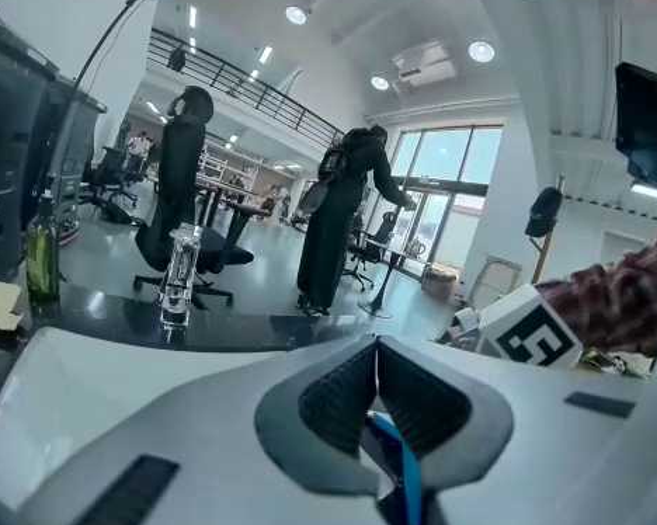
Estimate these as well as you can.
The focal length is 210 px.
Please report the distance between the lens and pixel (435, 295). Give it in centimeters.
407.5 centimeters from the camera.
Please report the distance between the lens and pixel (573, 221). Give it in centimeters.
208.1 centimeters from the camera.
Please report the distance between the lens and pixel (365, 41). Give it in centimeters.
361.2 centimeters from the camera.
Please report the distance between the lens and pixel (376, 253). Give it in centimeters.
296.4 centimeters from the camera.
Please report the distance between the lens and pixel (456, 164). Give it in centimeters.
418.3 centimeters from the camera.
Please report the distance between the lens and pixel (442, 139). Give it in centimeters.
448.5 centimeters from the camera.
